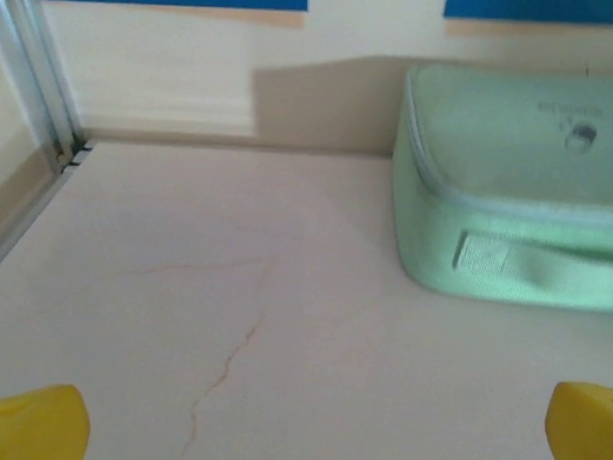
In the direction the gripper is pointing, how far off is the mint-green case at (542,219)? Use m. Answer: Along the tool axis, the mint-green case at (542,219) sits beyond the tool tip by 0.191 meters.
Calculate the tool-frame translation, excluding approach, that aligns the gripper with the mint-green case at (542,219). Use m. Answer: Aligning the claw with the mint-green case at (542,219) in the gripper frame takes 0.141 meters to the right and 0.041 meters down.
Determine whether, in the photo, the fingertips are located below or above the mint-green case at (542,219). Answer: In the photo, the fingertips are below the mint-green case at (542,219).
